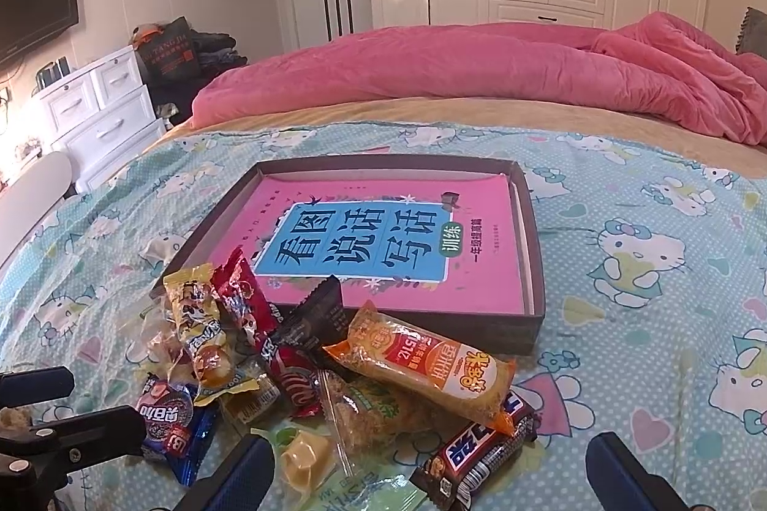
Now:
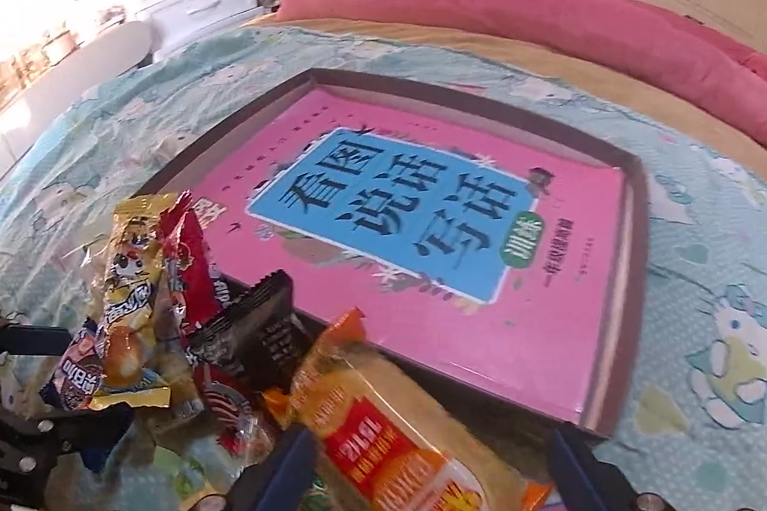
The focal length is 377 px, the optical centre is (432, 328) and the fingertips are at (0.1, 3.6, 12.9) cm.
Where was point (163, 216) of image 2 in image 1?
[216, 273]
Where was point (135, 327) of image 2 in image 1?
[219, 344]
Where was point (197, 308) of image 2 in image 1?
[263, 321]
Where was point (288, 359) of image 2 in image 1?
[344, 328]
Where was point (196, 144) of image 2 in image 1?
[193, 237]
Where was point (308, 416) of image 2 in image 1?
[368, 344]
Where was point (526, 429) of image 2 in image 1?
[494, 334]
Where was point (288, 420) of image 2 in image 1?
[354, 353]
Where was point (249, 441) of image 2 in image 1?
[327, 386]
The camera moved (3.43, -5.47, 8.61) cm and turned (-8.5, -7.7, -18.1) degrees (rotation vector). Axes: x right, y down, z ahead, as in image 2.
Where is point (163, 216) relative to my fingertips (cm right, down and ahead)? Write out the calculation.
Match in image 1: (216, 273)
Lens distortion: too large to triangulate
Estimated depth ≈ 13.4 cm
Right of the camera ≈ -12.3 cm
Down from the camera ≈ -5.1 cm
Offset = (right, down, depth) - fingertips = (-12.3, -5.1, 13.4) - (0.1, 3.6, 12.9) = (-12.4, -8.7, 0.5) cm
If I closed now, would that point be between the fingertips? no
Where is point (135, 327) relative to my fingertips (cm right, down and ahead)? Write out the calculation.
Match in image 1: (219, 344)
Lens distortion: too large to triangulate
Estimated depth ≈ 12.2 cm
Right of the camera ≈ -12.5 cm
Down from the camera ≈ -0.1 cm
Offset = (right, down, depth) - fingertips = (-12.5, -0.1, 12.2) - (0.1, 3.6, 12.9) = (-12.6, -3.7, -0.7) cm
If I closed now, would that point be between the fingertips? no
